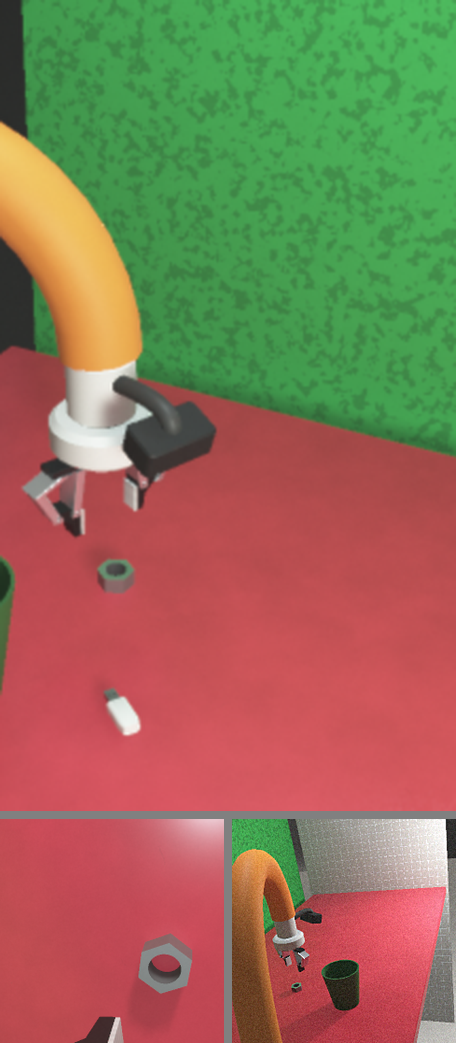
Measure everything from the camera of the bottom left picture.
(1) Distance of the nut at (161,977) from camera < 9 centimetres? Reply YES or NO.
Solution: NO
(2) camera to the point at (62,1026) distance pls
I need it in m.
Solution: 0.215 metres
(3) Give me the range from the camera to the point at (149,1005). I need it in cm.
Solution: 19.4 centimetres
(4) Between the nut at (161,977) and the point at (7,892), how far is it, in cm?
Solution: 10.0 centimetres
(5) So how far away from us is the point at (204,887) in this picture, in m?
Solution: 0.163 metres
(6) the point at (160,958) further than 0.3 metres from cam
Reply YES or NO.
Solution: NO
